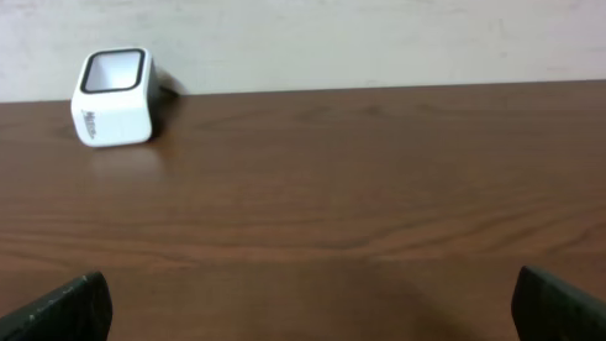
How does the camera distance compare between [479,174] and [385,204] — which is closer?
[385,204]

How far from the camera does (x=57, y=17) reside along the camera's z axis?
1.822 ft

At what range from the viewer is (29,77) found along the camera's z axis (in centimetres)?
60.3

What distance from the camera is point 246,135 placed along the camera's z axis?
50.4 centimetres

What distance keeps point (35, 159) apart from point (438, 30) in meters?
0.555

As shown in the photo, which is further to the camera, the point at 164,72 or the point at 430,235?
the point at 164,72

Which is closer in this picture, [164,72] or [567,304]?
[567,304]

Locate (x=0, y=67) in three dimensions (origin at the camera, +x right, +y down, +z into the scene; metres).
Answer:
(-0.454, -0.155, 0.595)

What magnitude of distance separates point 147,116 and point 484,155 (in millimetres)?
392

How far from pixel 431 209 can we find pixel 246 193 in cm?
17.9

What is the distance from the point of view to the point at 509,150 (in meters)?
0.450

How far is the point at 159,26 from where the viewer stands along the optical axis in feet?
1.846

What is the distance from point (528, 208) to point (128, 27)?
0.550 metres

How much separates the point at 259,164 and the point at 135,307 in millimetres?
199

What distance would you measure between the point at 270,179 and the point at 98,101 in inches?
8.99

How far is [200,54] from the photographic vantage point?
585 millimetres

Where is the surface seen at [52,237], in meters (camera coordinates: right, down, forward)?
(-0.225, 0.060, 0.361)

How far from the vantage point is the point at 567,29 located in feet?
1.849

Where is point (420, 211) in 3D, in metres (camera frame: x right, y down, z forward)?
(0.107, 0.038, 0.367)

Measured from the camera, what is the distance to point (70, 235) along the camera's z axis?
363mm

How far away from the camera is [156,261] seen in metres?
0.331

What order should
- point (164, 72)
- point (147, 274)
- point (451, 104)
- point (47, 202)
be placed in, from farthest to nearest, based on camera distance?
1. point (164, 72)
2. point (451, 104)
3. point (47, 202)
4. point (147, 274)

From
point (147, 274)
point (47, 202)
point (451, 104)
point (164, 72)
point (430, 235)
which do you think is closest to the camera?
point (147, 274)
